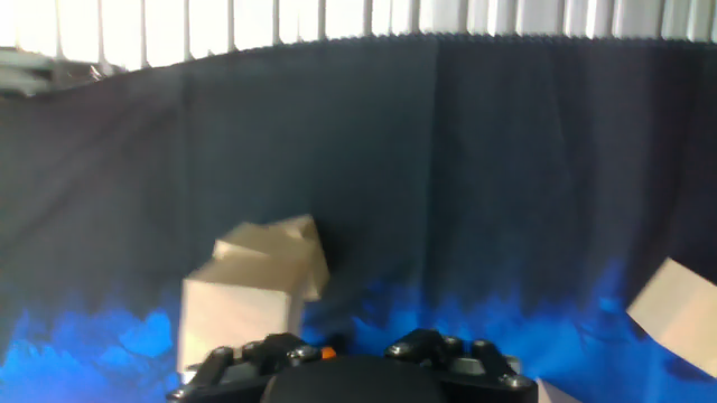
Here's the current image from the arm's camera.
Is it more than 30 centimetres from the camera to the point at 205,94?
Yep.
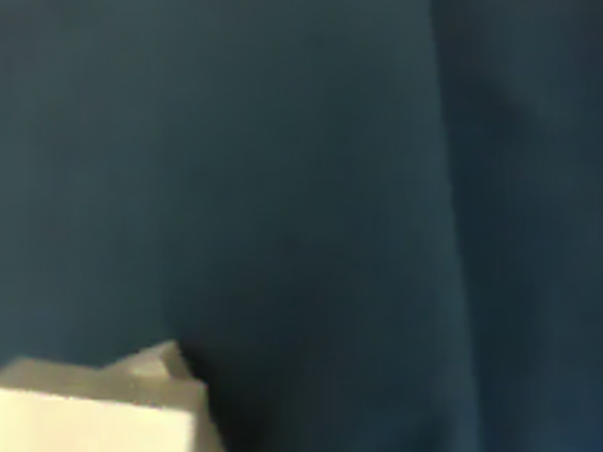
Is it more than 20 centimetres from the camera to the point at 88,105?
Yep.
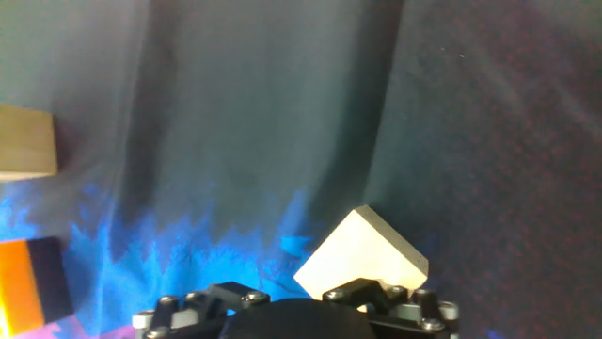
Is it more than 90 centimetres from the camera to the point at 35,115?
Nope.
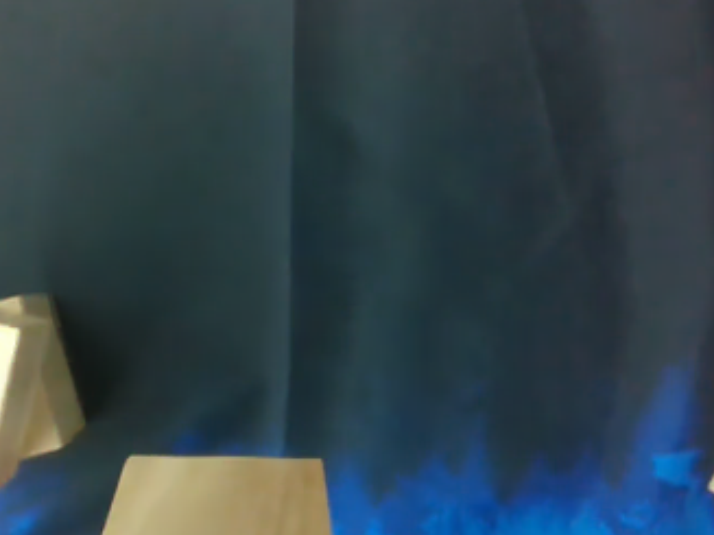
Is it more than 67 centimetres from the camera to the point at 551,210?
Nope.
